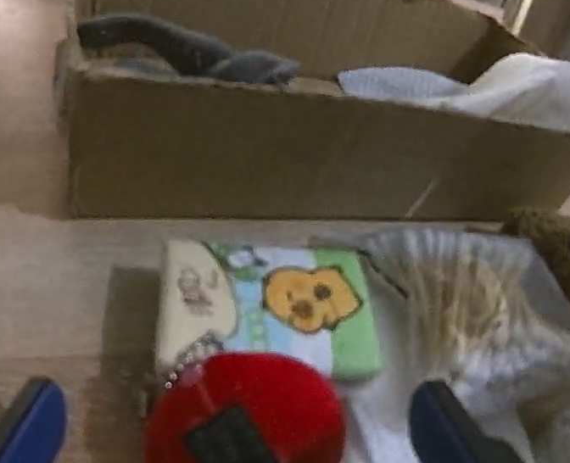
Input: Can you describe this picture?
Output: Two blue gripper tips reach in over a round red item, a pack with a cartoon animal face and a clear bag of pale thin sticks, with an open cardboard box behind them.
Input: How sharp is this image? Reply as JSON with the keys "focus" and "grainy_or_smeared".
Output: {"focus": "soft", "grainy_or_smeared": true}
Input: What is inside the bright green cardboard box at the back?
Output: The box is brown, not green; it holds grey and whitish cloth-like items.
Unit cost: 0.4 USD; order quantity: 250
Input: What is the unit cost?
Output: 0.4 USD
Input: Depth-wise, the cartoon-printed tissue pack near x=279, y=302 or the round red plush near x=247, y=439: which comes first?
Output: the round red plush
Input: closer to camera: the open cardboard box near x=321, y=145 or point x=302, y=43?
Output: the open cardboard box near x=321, y=145
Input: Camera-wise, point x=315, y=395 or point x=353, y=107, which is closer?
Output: point x=315, y=395
